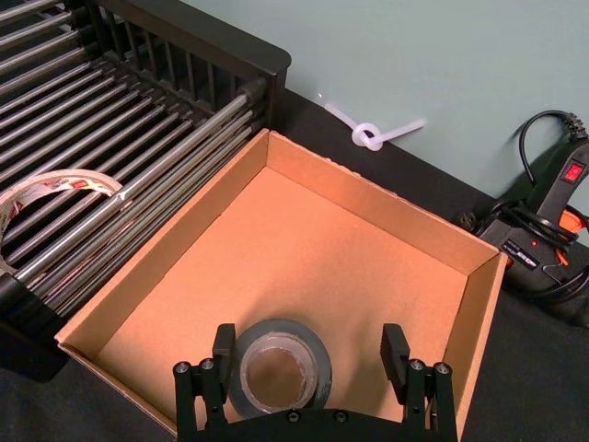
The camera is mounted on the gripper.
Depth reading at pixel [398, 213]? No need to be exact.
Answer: The camera depth at pixel [398, 213] is 268 mm.
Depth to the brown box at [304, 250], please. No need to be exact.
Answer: The estimated depth of the brown box at [304, 250] from the camera is 272 mm.
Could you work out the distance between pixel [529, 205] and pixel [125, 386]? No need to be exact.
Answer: Going straight from pixel [529, 205] to pixel [125, 386] covers 284 mm.
